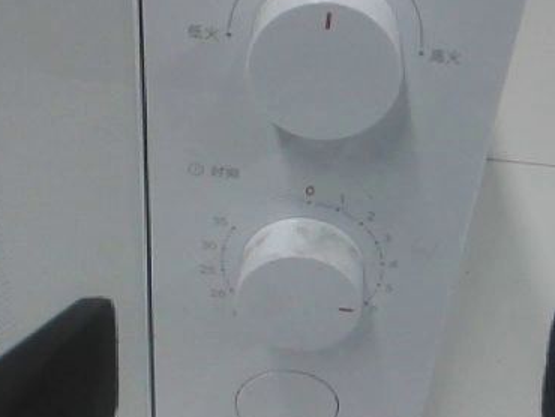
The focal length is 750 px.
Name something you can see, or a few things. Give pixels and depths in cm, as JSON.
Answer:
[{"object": "timer dial", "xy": [302, 284], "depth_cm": 20.6}, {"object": "round button", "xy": [290, 405], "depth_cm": 26.0}]

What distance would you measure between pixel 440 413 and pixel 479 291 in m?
0.08

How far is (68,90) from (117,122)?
0.047 feet

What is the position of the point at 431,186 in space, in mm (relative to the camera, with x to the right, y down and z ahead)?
(42, -6, 203)

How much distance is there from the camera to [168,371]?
25.3 cm

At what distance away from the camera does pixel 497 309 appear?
1.208 feet

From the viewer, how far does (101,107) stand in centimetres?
19.7

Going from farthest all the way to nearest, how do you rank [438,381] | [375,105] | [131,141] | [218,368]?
1. [438,381]
2. [218,368]
3. [131,141]
4. [375,105]

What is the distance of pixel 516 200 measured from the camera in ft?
1.45

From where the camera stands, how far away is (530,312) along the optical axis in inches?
14.46

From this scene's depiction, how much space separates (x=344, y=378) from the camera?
0.822ft

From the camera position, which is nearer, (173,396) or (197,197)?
(197,197)

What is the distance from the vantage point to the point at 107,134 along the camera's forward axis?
0.663 feet

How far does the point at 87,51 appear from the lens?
18.8 cm

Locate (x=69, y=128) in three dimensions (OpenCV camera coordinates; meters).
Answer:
(-0.054, -0.021, 0.202)

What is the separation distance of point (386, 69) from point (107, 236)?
10.0 centimetres

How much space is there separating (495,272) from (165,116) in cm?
24.8

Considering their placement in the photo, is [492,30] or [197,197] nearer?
[492,30]
